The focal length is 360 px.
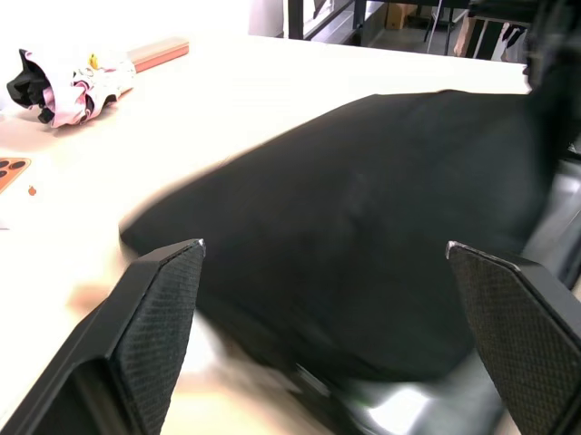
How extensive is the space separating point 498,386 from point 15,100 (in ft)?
1.954

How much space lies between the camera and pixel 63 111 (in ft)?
1.558

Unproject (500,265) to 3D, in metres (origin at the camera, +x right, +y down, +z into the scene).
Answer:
(0.047, 0.011, 0.078)

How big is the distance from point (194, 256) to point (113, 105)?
580mm

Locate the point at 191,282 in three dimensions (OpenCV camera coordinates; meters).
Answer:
(-0.025, 0.017, 0.092)

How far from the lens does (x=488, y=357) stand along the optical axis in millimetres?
83

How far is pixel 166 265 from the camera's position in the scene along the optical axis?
0.078m

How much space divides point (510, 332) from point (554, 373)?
12mm

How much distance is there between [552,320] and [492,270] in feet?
0.064

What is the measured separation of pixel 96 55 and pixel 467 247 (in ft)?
1.933

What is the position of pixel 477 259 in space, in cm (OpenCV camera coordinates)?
(4.7, 1.1, 8.9)

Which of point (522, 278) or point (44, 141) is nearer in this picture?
point (522, 278)

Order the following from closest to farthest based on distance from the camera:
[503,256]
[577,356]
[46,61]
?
[577,356], [503,256], [46,61]

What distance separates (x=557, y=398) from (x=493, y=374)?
0.019 m

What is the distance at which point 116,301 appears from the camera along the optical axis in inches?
2.61

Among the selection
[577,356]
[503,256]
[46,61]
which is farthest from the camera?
[46,61]

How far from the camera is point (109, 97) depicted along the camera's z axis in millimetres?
533

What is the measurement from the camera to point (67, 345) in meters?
0.059

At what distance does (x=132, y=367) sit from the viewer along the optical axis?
0.200ft

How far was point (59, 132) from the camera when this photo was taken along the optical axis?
1.717 feet

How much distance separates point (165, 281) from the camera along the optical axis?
0.076 metres

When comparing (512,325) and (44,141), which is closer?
(512,325)

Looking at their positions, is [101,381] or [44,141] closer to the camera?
[101,381]
